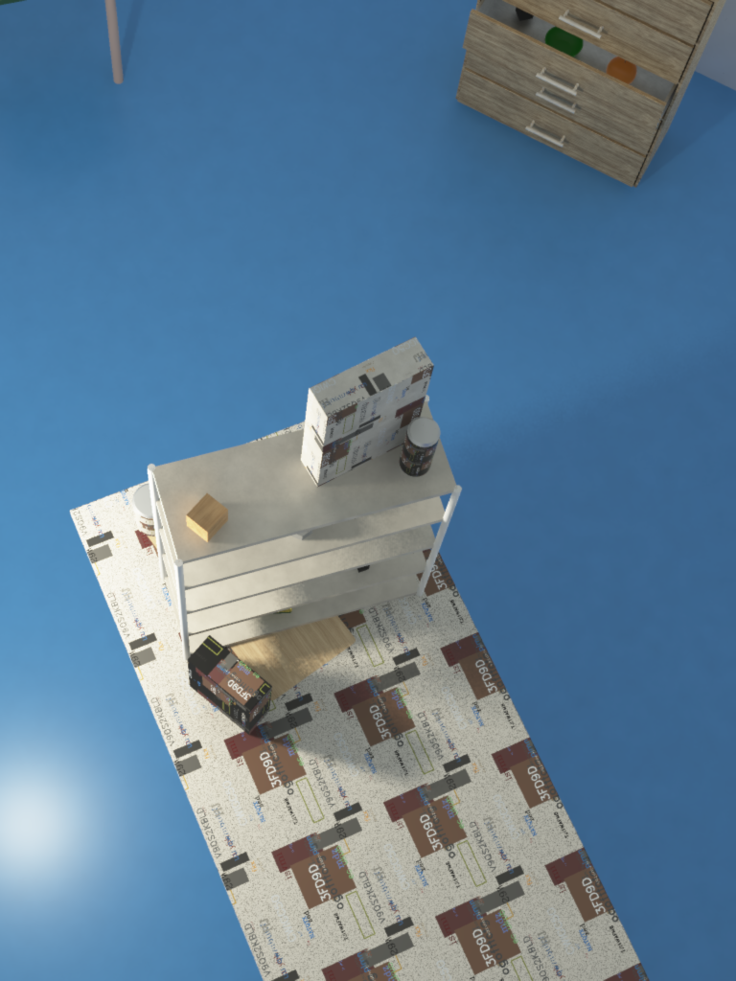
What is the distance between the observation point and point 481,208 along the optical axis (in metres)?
4.480

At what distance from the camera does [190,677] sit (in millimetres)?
2962

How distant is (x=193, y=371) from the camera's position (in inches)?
166.02

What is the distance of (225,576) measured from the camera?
2.670 m

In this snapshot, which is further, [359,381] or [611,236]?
[611,236]

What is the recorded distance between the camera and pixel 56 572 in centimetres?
397.9

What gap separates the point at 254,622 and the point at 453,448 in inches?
49.78

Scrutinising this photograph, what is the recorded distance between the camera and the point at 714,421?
4.291m

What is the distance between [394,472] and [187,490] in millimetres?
343

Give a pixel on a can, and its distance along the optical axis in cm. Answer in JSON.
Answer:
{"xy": [419, 446], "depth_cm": 249.8}

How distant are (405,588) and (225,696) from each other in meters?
0.455

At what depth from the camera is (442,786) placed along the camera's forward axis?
299.9 cm

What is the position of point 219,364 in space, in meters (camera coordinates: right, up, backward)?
(-0.398, 0.339, -4.231)

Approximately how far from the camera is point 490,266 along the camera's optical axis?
4412mm

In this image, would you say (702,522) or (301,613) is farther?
(702,522)

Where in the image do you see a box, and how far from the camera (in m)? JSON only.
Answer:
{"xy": [364, 410], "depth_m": 2.394}

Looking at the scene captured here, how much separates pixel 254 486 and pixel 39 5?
2.588 metres

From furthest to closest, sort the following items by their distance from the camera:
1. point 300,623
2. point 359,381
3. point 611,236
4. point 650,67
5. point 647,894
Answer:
1. point 611,236
2. point 650,67
3. point 647,894
4. point 300,623
5. point 359,381

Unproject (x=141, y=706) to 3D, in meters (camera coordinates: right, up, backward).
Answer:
(-0.557, -0.531, -3.871)
